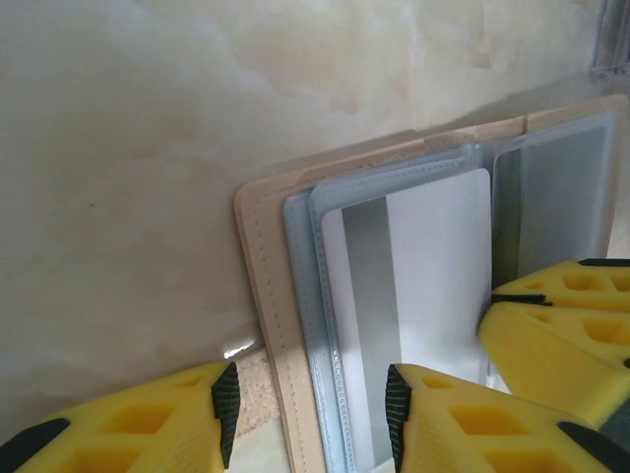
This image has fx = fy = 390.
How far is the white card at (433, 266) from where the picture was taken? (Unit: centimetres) Maybe 11 centimetres.
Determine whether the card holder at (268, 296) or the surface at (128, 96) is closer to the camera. I'd say the surface at (128, 96).
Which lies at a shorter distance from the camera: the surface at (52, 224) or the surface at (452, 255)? the surface at (52, 224)
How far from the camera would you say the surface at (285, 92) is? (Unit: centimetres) Estimated at 9 centimetres.
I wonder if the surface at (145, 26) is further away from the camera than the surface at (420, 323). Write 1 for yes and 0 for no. 0
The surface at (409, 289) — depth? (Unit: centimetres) I'd estimate 11 centimetres.
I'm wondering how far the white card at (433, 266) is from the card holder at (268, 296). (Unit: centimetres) I'd say 5 centimetres.
